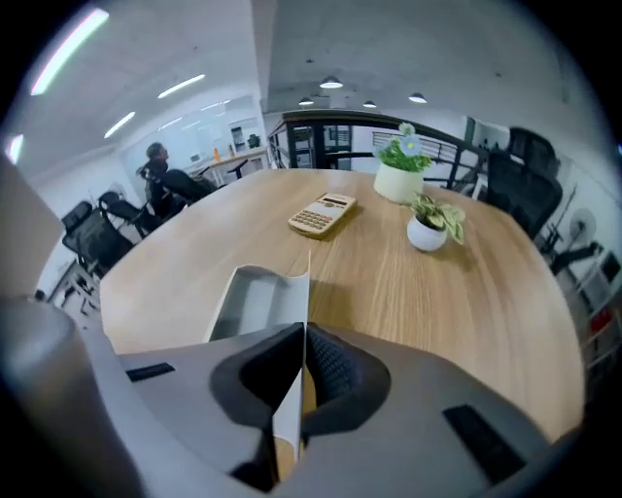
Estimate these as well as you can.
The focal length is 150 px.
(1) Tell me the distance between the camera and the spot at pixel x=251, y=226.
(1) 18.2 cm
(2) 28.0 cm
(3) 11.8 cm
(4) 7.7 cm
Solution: (2) 28.0 cm
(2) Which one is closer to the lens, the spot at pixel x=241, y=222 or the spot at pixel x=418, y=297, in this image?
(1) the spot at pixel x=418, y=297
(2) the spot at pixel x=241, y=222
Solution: (1) the spot at pixel x=418, y=297
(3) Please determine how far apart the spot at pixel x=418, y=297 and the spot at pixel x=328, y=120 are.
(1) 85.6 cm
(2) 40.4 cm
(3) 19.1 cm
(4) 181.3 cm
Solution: (1) 85.6 cm
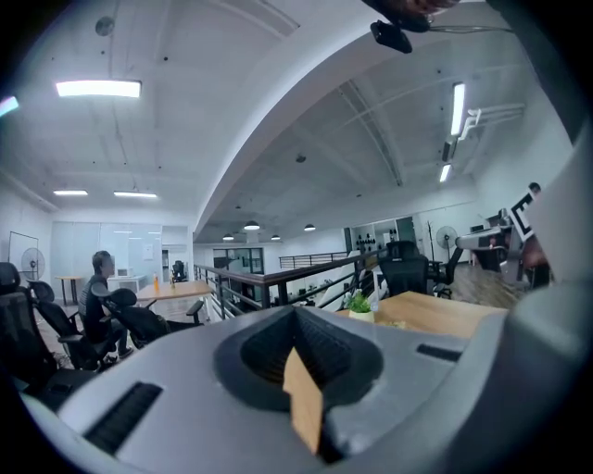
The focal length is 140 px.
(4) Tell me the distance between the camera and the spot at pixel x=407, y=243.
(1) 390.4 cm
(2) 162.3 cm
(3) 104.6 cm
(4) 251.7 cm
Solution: (3) 104.6 cm
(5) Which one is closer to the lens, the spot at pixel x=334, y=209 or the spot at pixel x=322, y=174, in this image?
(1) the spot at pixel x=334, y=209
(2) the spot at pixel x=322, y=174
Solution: (2) the spot at pixel x=322, y=174
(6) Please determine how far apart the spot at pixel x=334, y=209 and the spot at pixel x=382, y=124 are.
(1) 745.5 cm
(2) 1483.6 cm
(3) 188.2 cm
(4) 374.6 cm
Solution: (4) 374.6 cm
